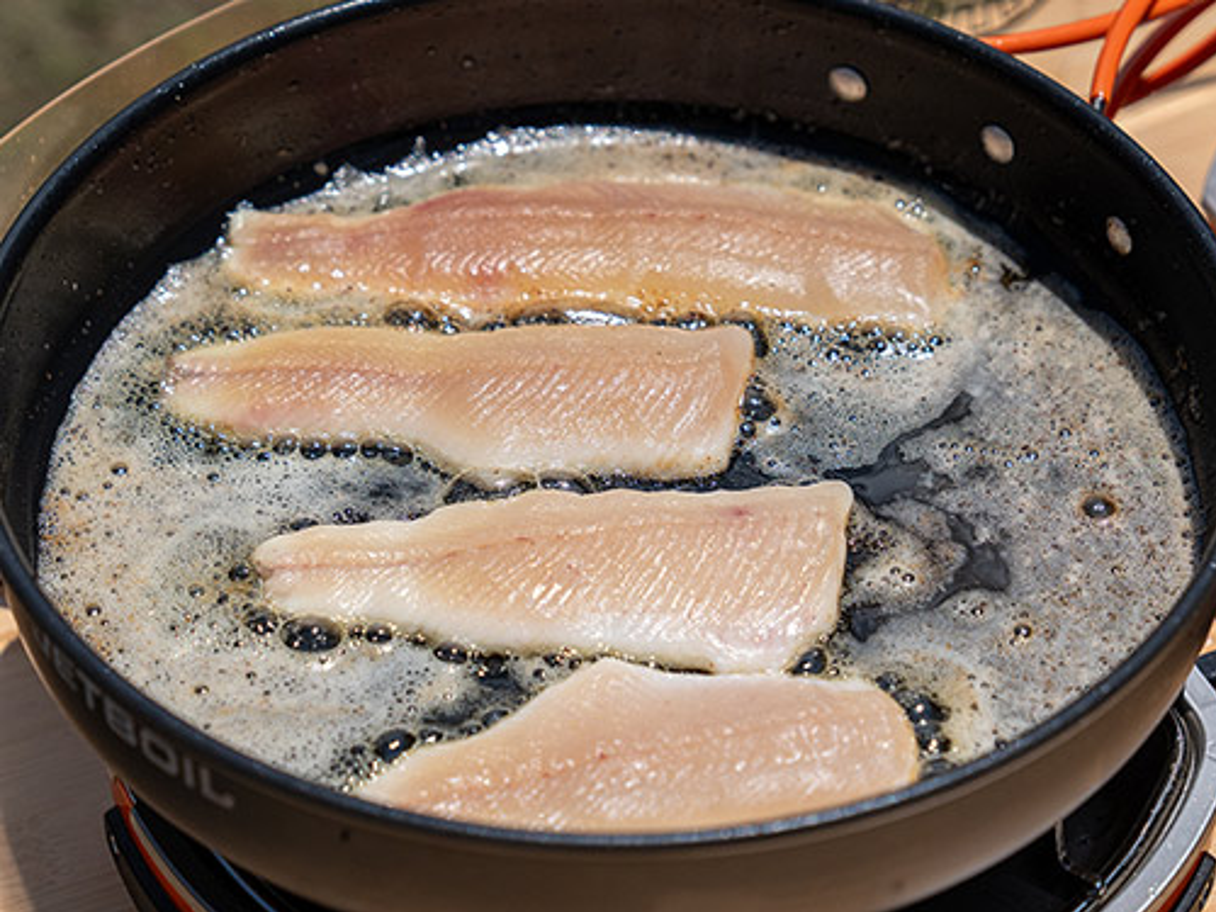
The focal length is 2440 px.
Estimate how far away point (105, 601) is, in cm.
46.3
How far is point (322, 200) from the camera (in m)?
0.552
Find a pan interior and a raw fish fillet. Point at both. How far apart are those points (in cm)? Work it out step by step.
Pan interior: at (908, 419), depth ≈ 50.1 cm
Raw fish fillet: at (609, 254), depth ≈ 52.5 cm
Gap in the image plane ≈ 7.2 cm
Depth gap = 52.5 - 50.1 = 2.4 cm
Distance = √(gap in the image plane² + depth gap²) = √(7.2² + 2.4²) = 7.6 cm
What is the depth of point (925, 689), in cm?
45.1
